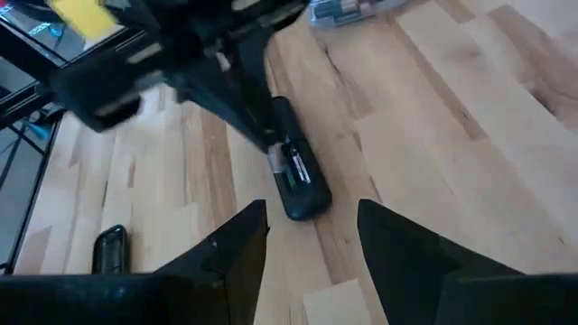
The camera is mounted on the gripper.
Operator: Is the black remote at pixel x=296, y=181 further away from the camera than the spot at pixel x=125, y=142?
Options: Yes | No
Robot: No
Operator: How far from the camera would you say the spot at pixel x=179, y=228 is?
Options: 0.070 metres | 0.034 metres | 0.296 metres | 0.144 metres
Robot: 0.296 metres
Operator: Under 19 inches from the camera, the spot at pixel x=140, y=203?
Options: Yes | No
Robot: Yes
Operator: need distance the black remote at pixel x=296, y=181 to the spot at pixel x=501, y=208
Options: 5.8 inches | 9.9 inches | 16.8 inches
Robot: 5.8 inches
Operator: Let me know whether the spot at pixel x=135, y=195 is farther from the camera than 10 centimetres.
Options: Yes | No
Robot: Yes
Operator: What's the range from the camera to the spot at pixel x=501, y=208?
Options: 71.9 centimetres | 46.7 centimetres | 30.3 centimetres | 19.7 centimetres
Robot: 19.7 centimetres
